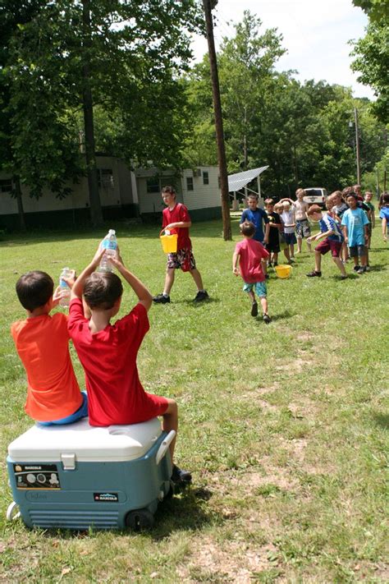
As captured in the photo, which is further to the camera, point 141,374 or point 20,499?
point 141,374

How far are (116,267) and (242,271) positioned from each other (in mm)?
4927

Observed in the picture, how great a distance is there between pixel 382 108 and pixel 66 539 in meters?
25.5

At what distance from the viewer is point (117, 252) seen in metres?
3.45

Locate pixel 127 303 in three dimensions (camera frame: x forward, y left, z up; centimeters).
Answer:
(968, 120, -21)

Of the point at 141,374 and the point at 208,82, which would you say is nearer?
the point at 141,374

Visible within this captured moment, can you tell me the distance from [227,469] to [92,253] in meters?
16.2

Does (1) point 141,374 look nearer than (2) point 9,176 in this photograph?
Yes

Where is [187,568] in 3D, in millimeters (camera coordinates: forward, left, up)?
(2756, 36, -1413)

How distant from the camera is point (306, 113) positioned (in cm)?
5309

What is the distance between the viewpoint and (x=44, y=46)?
25.7 m

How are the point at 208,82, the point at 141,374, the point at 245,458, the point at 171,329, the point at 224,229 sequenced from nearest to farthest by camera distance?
the point at 245,458
the point at 141,374
the point at 171,329
the point at 224,229
the point at 208,82

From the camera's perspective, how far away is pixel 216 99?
60.7 ft

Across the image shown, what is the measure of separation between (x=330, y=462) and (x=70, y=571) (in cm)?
181

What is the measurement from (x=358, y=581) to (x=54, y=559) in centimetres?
158

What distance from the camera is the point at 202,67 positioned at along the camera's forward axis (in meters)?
52.6

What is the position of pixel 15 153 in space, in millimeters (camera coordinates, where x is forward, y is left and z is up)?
(26891, 8941, 6916)

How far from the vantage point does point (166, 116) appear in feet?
98.5

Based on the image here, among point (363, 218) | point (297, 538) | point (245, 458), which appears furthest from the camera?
point (363, 218)

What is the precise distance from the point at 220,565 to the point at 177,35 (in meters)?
30.8

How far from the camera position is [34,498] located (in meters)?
3.14

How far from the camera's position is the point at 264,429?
4309mm

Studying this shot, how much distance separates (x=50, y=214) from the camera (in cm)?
3362
